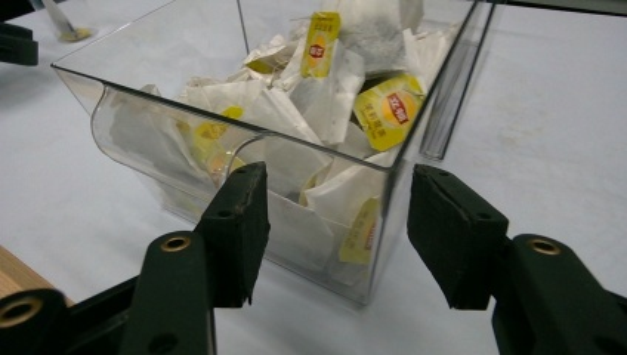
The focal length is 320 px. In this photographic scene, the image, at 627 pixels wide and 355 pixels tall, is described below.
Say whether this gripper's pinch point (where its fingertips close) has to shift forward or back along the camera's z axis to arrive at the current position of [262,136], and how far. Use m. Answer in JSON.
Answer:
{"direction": "back", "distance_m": 0.022}

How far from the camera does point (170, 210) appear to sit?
0.196m

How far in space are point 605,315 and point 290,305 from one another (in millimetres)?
125

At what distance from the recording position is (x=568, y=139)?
22.5cm

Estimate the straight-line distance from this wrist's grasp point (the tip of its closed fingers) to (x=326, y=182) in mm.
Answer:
22

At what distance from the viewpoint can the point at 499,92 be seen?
26.8cm

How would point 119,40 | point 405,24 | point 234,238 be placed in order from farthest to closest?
point 405,24, point 119,40, point 234,238

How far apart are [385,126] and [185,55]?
12.6 centimetres

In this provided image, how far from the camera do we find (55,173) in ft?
0.751

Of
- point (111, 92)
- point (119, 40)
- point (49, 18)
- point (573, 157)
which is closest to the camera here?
point (111, 92)

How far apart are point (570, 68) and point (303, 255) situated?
311mm

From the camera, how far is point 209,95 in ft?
0.507

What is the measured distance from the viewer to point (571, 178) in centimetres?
20.1

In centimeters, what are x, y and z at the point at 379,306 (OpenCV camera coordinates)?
(3.2, 6.1, 15.2)

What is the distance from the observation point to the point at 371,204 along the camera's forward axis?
0.091 meters

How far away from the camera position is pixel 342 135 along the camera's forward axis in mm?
126

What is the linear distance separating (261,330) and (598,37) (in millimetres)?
419

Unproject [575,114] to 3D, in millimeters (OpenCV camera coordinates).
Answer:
(202, -49, 244)

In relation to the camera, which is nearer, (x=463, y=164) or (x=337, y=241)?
(x=337, y=241)

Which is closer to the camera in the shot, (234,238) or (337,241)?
(234,238)

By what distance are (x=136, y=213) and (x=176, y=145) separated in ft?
0.348

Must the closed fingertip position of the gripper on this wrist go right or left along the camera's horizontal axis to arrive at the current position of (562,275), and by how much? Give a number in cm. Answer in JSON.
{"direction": "right", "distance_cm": 3.7}

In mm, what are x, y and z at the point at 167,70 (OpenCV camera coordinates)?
(-81, -61, 180)

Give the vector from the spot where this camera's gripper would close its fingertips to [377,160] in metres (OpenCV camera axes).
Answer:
(0.021, -0.017, 0.037)

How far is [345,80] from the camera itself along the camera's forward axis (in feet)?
0.427

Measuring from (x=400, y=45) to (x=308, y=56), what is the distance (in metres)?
0.048

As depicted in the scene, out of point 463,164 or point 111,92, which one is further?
point 463,164
